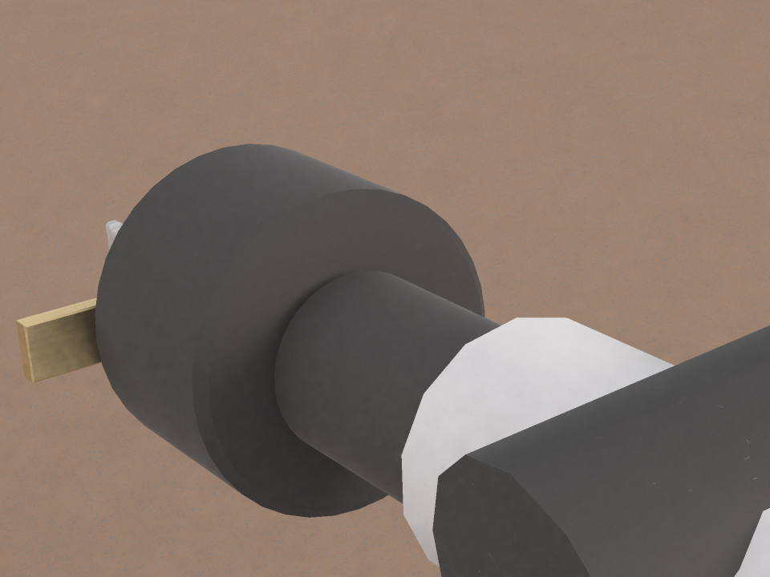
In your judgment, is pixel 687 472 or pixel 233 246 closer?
pixel 687 472

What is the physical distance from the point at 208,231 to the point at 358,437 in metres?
0.071

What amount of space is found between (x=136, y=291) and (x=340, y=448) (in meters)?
0.074

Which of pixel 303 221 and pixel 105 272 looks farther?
pixel 105 272

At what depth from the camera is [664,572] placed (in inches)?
13.58

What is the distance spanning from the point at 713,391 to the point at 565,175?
2289 mm

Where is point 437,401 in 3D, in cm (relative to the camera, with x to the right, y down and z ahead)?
(1.1, 2.3, 42.5)

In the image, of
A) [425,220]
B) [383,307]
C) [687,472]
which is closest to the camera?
[687,472]

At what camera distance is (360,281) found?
0.488 metres

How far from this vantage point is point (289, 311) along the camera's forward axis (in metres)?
0.490

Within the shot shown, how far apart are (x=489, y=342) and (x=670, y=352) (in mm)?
1941

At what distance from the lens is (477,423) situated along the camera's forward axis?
413mm

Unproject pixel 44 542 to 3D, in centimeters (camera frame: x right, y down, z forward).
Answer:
(-36.0, 26.8, 216.5)

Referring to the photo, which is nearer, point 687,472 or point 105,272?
point 687,472

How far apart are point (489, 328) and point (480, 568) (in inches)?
3.15

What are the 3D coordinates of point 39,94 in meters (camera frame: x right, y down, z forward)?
(-0.490, -0.275, 2.904)

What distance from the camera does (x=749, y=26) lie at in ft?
9.577

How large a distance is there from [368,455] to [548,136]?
229.1 cm

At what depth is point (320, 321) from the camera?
0.480 meters

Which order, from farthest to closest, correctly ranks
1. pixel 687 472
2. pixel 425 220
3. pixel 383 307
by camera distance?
pixel 425 220
pixel 383 307
pixel 687 472

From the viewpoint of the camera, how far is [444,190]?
8.666 ft

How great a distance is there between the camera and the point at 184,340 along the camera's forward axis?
1.596 feet

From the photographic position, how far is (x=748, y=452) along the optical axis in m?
0.359
